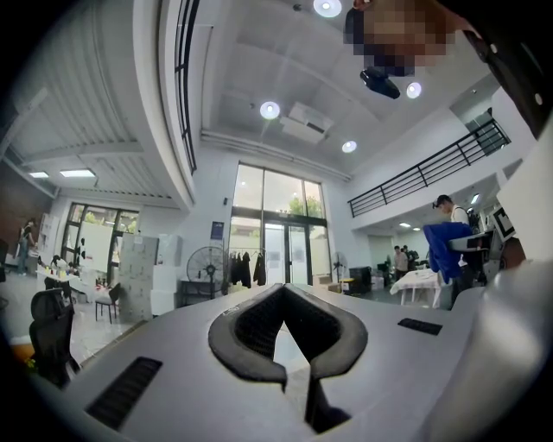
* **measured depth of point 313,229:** 15.1 ft
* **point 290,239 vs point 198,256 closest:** point 198,256
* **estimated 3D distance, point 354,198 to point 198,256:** 19.3 ft
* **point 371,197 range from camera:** 14.7 ft
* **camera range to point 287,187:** 15.2 ft
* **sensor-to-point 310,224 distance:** 15.0 ft
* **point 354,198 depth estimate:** 17.0 ft
